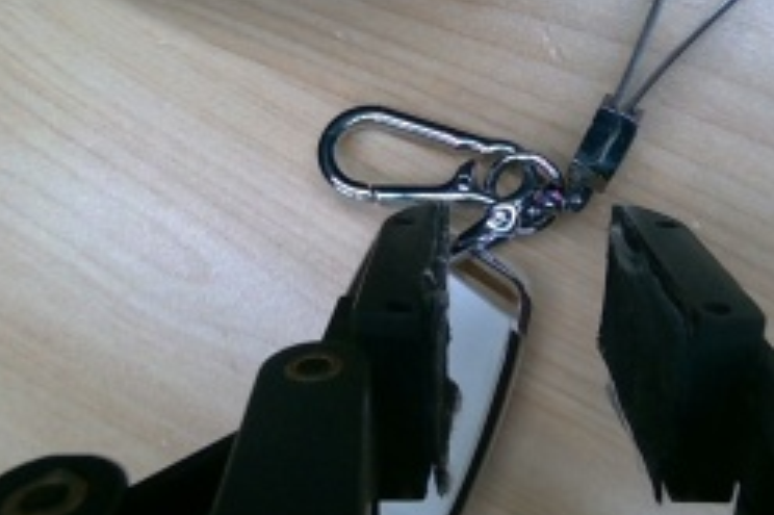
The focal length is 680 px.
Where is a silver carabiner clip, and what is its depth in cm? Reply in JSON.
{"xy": [516, 188], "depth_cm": 14.5}
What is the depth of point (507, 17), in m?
0.145
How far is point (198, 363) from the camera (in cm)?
15.6
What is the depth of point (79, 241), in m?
0.156
